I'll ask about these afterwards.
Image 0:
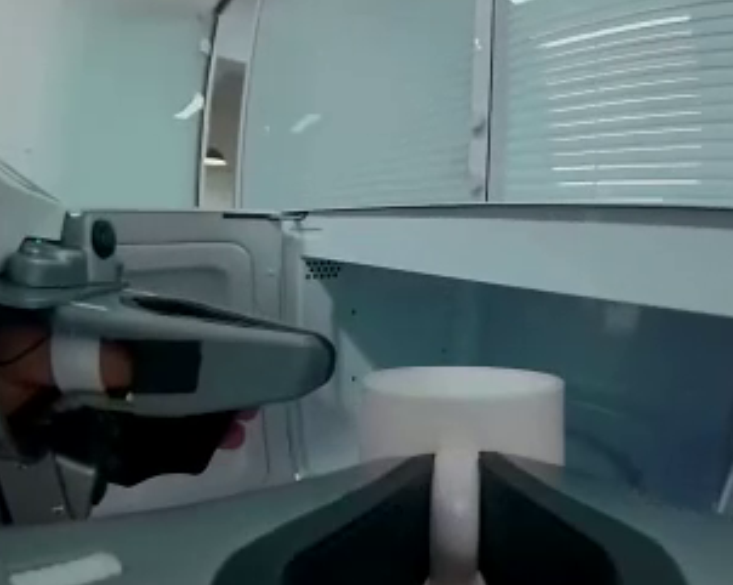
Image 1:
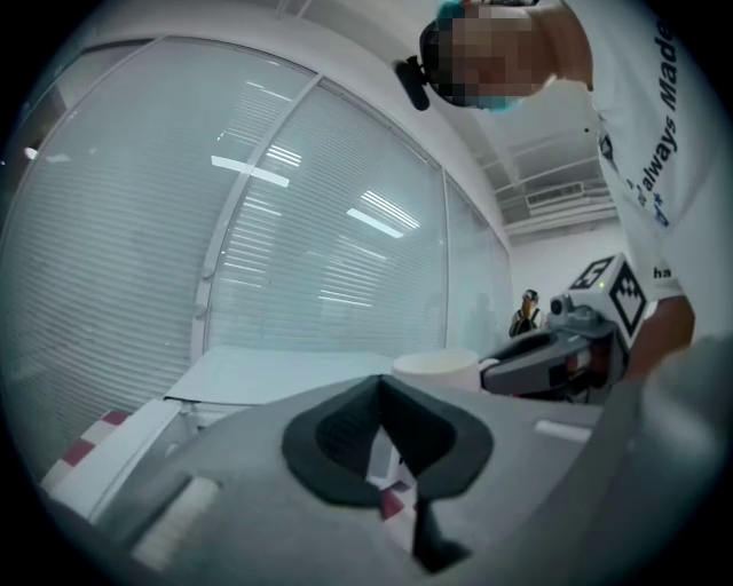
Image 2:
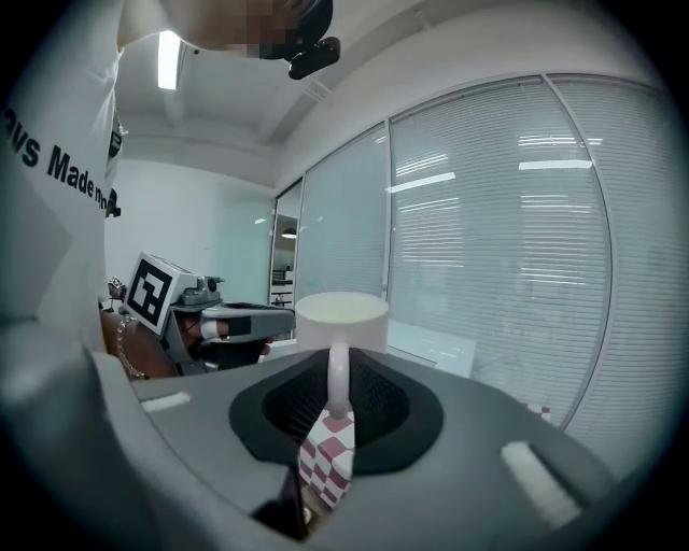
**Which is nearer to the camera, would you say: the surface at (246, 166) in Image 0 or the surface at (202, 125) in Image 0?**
the surface at (246, 166) in Image 0

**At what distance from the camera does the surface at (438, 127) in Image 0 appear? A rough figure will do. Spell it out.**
fifty-five centimetres

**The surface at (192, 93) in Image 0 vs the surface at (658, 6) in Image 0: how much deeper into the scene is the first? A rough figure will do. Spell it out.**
two hundred thirteen centimetres

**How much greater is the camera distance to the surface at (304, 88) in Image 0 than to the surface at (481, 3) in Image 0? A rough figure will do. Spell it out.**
fifty-four centimetres

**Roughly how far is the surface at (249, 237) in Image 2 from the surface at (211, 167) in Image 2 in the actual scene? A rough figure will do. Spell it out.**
one hundred forty-one centimetres

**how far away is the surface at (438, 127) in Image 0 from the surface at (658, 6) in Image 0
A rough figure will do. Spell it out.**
thirty-six centimetres

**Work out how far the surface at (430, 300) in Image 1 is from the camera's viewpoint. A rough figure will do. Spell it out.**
ninety-three centimetres

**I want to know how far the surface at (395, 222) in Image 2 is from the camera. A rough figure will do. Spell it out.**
ninety-two centimetres

